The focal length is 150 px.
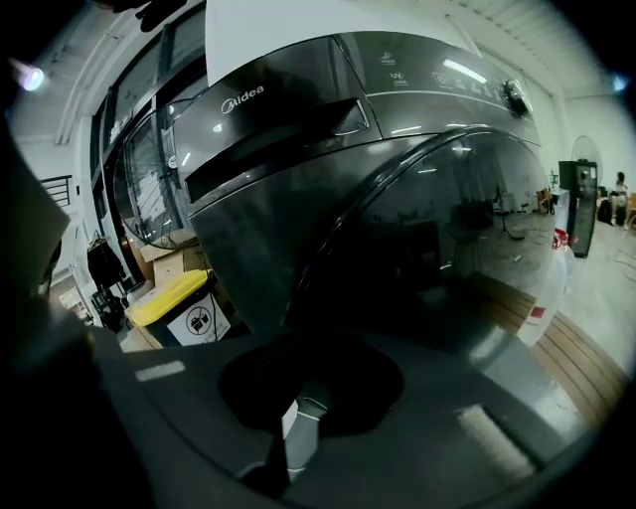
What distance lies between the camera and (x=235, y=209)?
0.127m

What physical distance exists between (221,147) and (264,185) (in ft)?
0.198

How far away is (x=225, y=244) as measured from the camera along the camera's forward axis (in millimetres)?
142

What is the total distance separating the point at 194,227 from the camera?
13.9 cm

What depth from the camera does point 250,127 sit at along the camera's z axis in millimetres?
101

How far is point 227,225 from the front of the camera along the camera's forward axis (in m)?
0.134

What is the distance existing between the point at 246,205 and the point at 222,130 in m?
0.077

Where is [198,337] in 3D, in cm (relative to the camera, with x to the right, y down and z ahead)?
(-48.3, 35.6, 45.9)

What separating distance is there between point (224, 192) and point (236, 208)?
0.065 ft

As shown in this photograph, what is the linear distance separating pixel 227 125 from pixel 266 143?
48 mm

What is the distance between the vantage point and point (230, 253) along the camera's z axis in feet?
0.475

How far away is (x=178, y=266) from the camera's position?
2.576 feet

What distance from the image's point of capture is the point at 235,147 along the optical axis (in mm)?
108

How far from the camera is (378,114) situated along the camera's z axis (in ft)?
0.294

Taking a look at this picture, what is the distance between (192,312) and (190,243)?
2.024 ft

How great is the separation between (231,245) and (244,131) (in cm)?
10.8

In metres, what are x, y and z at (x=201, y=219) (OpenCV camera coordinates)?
(-0.124, -0.032, 0.134)

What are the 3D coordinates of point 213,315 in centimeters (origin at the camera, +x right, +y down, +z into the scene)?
(-45.6, 28.8, 54.6)
